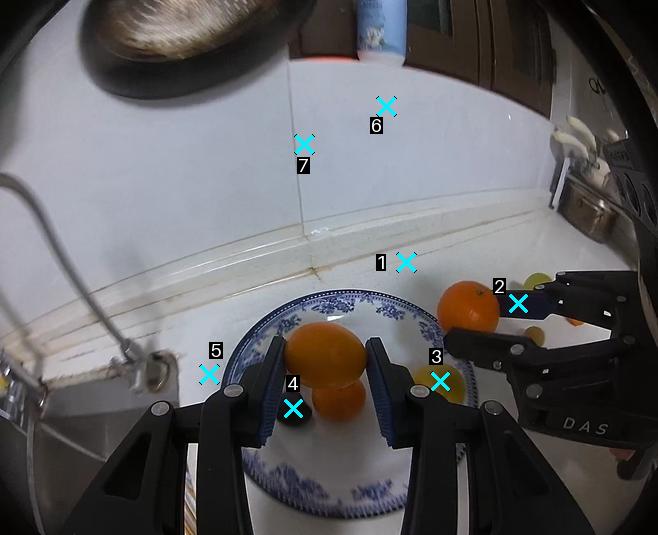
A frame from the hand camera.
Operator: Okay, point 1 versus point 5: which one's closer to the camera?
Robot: Point 5
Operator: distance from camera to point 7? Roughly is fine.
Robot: Approximately 23cm
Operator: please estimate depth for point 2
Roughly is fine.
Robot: Approximately 12cm
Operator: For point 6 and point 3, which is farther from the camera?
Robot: Point 6
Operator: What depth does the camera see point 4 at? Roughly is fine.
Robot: Approximately 17cm
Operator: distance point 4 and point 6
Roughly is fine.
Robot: Approximately 31cm
